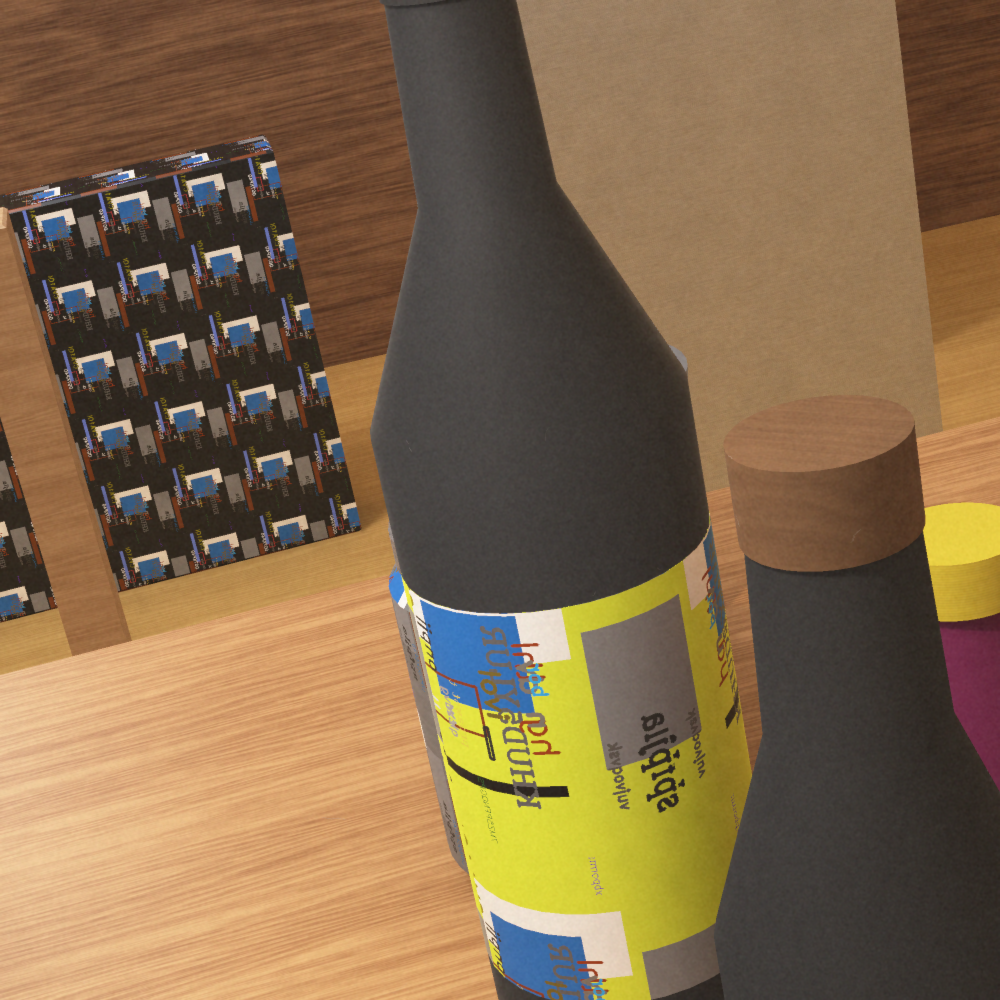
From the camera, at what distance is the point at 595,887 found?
50.4 centimetres

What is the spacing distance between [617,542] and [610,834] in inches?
2.94

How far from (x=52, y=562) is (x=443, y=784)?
197.0 cm

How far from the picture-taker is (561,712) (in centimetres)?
48.5

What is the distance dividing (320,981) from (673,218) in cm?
159.8

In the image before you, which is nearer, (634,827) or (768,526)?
(768,526)

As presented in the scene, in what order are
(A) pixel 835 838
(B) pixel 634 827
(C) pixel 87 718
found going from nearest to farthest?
(A) pixel 835 838
(B) pixel 634 827
(C) pixel 87 718

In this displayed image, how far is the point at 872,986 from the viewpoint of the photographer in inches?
13.41

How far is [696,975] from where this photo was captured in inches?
20.42

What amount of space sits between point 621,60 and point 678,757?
165.2cm

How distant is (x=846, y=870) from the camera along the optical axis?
0.340 m

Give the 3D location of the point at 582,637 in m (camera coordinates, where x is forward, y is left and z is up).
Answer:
(0.478, -0.019, -0.031)

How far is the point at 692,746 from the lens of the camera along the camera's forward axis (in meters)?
0.499

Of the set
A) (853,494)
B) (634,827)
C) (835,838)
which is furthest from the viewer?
(634,827)

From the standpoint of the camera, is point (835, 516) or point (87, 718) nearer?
point (835, 516)

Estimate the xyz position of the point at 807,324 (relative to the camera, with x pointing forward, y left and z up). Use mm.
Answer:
(2213, -324, 185)

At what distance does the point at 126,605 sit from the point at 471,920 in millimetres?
2580

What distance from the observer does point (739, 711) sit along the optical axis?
52.0 centimetres

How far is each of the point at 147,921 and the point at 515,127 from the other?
0.321m

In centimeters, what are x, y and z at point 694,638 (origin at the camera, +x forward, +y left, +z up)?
(49.3, -4.6, -3.2)

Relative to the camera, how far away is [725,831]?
51.3 centimetres

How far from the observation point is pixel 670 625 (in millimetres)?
486
